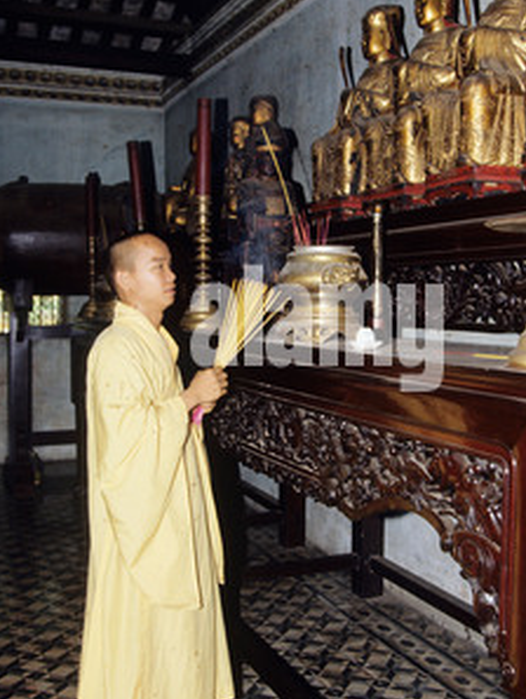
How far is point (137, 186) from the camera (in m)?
3.459
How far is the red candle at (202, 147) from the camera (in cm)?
287.3
